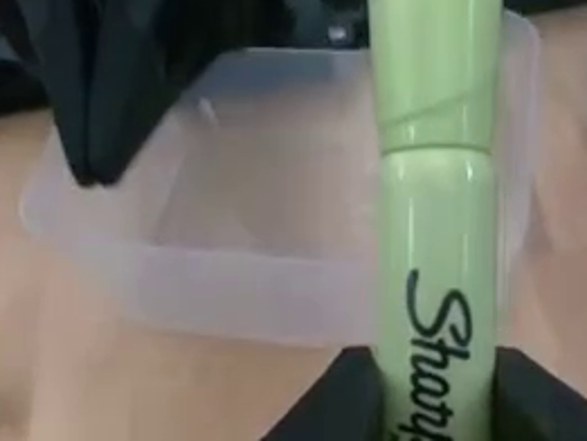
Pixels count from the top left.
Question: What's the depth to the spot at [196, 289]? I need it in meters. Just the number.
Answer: 0.291

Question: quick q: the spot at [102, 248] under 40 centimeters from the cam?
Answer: Yes

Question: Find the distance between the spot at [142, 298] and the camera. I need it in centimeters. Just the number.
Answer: 31.3

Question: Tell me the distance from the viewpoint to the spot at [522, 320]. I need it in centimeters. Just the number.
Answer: 31.5

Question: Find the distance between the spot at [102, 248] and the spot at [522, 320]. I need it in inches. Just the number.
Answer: 7.1

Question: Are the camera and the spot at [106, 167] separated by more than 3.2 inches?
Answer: Yes

